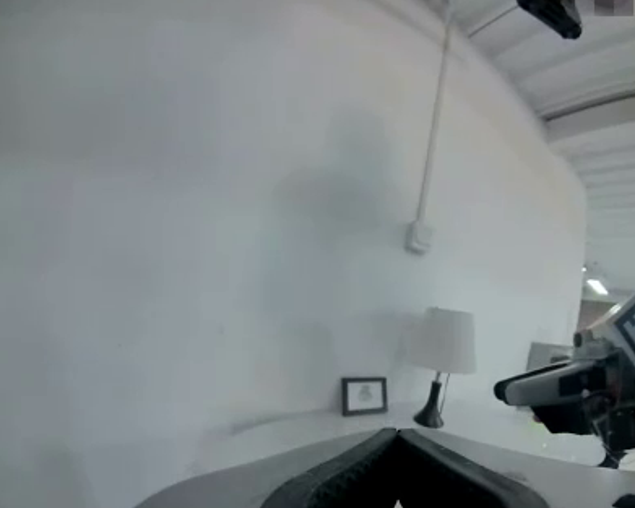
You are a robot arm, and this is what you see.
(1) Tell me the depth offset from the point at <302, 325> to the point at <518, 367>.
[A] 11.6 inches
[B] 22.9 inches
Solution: [A]
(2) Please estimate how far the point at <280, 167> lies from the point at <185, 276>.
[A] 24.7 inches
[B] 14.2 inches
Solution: [B]
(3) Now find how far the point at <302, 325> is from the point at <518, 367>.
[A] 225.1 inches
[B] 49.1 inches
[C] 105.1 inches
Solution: [B]
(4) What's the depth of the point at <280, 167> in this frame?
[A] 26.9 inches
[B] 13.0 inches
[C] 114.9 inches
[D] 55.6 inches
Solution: [A]
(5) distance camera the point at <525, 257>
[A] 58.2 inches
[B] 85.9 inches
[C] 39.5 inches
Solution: [C]
